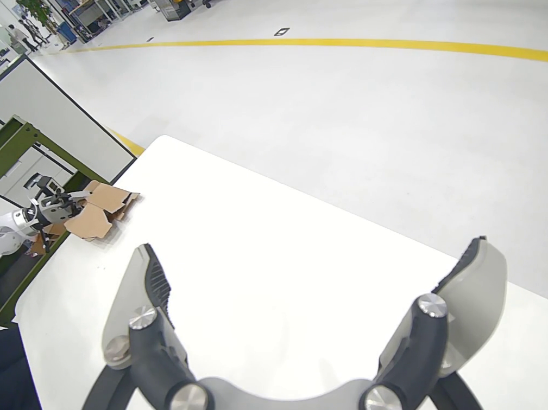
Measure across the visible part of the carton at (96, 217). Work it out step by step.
Actual size ≈ 14.0 cm
Endpoints: (83, 239), (115, 187)
Size in the image = sqrt((115 - 83)^2 + (239 - 187)^2) = 61 px
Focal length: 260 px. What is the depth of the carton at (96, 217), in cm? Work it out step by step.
Depth = focal length * actual size / size in the image = 260 * 14.0 / 61 = 59.7 cm
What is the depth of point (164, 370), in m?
0.065
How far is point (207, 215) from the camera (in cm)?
50.8
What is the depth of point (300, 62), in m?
1.859
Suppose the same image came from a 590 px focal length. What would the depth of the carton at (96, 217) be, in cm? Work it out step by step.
Depth = focal length * actual size / size in the image = 590 * 14.0 / 61 = 135.4 cm
